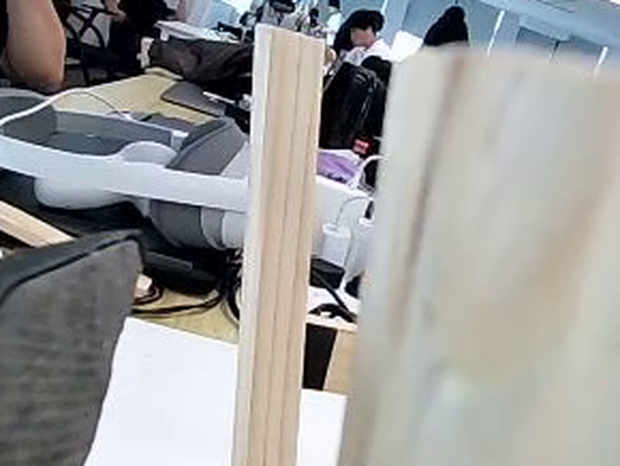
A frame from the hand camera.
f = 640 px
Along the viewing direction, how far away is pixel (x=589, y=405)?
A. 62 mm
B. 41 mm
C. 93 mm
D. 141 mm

A.

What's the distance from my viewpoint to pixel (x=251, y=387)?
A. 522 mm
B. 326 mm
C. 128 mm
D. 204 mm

D.

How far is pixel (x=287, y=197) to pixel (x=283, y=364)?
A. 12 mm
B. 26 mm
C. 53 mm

C.

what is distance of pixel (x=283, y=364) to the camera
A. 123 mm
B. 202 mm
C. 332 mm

B.

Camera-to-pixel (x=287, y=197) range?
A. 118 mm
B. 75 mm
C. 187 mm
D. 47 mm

C.

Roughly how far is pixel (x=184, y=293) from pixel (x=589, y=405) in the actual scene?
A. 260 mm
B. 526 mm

B.

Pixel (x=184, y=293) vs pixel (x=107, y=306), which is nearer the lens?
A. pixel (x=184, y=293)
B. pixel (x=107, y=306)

B.

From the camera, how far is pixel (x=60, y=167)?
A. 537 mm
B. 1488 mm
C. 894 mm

A.

